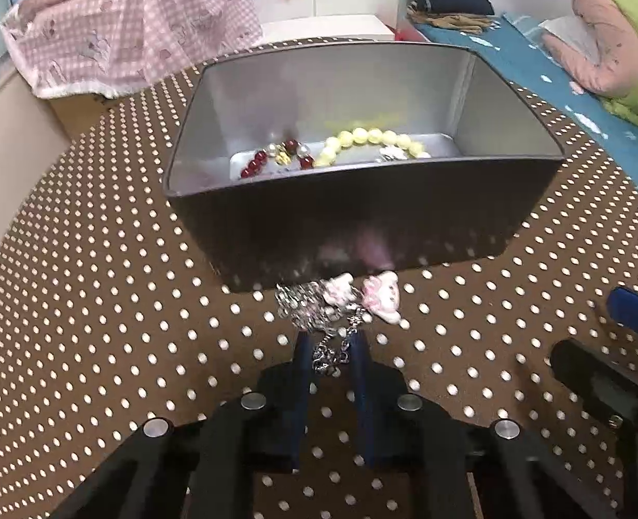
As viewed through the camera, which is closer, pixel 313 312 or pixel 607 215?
pixel 313 312

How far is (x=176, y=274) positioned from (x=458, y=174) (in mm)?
137

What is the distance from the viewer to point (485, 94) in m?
0.14

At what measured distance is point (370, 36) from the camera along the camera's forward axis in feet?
3.29

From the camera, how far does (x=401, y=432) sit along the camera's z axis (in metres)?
0.07

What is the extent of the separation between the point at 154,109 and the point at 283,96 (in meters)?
0.16

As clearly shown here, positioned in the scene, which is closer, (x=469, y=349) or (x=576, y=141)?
(x=469, y=349)

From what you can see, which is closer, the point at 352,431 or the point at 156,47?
the point at 352,431

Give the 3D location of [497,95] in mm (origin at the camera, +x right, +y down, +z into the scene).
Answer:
(87, -81, 125)

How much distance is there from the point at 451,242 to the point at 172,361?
13.5 cm

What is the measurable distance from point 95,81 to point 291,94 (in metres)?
0.77

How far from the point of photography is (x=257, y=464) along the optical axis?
2.61 inches

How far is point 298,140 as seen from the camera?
0.612 ft

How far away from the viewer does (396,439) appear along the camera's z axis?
0.07m

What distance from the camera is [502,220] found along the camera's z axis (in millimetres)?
119

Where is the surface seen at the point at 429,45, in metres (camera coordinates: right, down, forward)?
(0.057, -0.113, 0.135)

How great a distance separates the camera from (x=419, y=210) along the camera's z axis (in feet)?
0.35

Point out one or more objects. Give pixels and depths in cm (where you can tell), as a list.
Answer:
- dotted cloth [125, 328]: 14.1 cm
- tin [364, 219]: 10.9 cm
- silver chain [328, 354]
- red bead string [276, 160]
- yellow bead bracelet [364, 141]
